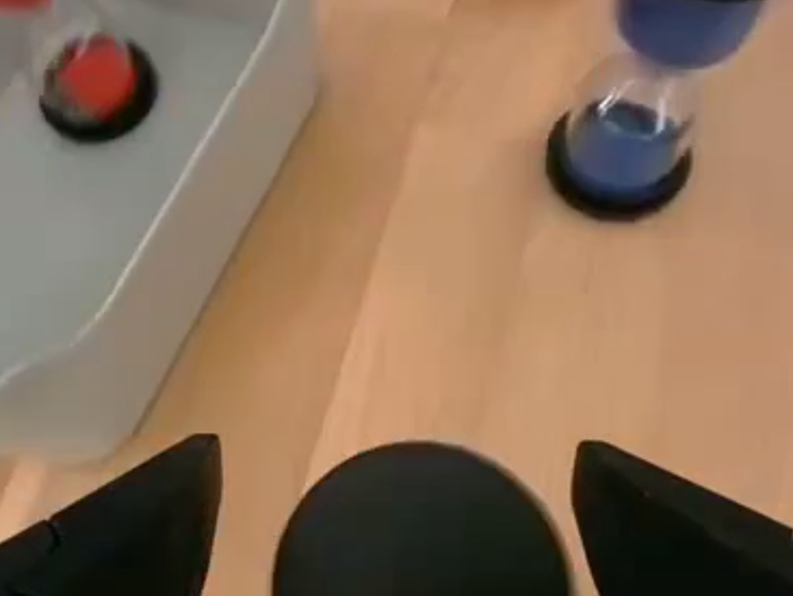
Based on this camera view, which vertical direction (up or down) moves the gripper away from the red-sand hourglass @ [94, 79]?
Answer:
down
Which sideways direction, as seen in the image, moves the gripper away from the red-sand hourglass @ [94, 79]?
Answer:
right
